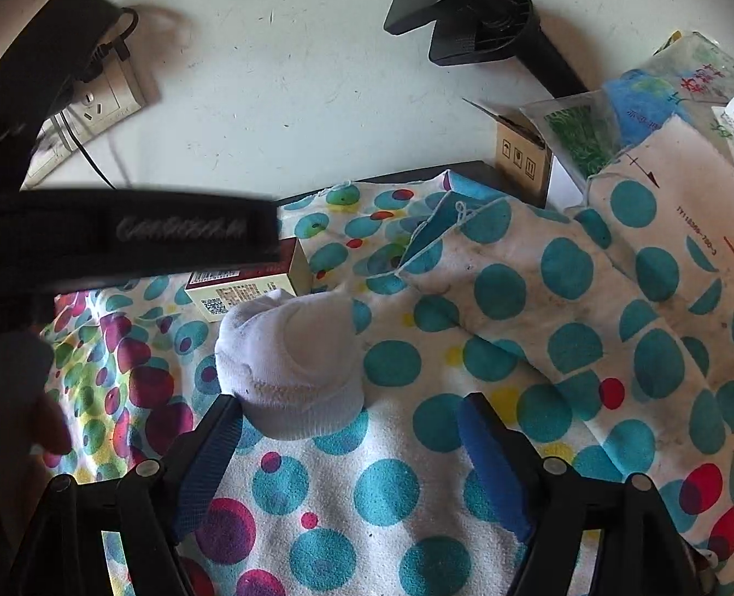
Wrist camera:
Q: Depth check: which is nearer the camera, the rumpled cloth at [395, 491] or the spot at [330, 60]?
A: The rumpled cloth at [395, 491]
Q: Need depth of the rolled white sock at [291, 370] from the camera.
A: 10.4 cm
Q: Find the distance between the spot at [479, 369] and the camera.
A: 12.9 cm
Q: Depth reading at the spot at [160, 159]?
A: 21.6 cm
Q: Roughly how much farther back than the blurred black strap at [131, 234] is the spot at [475, 296]?
A: 8.5 cm
Q: Tell me the distance from the viewpoint to the spot at [581, 83].
A: 15.5 cm
Q: How far is the blurred black strap at [131, 234] to the spot at [330, 60]?
A: 19.9 cm
